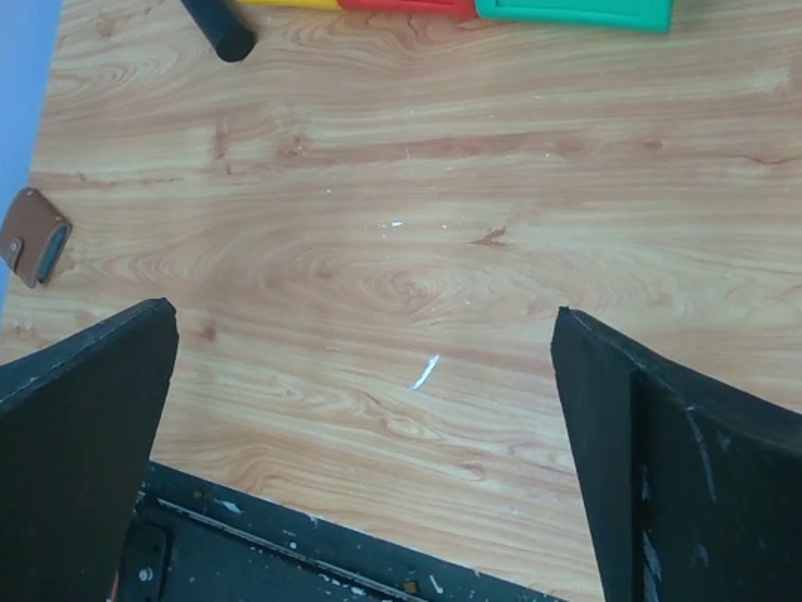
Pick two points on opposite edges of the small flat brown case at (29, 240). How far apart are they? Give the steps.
Actual size: about 8.7 cm
Edge pixels: (14, 274), (48, 202)
Size in pixels = sqrt((48 - 14)^2 + (274 - 202)^2) = 80 px
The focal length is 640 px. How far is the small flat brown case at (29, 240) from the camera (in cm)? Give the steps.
Depth = focal length * actual size / size in pixels = 640 * 8.7 / 80 = 69.6 cm
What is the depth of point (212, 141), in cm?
58.0
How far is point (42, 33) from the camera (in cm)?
81.3
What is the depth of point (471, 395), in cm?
40.4
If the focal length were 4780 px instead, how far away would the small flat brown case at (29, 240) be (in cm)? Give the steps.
Depth = focal length * actual size / size in pixels = 4780 * 8.7 / 80 = 519.8 cm
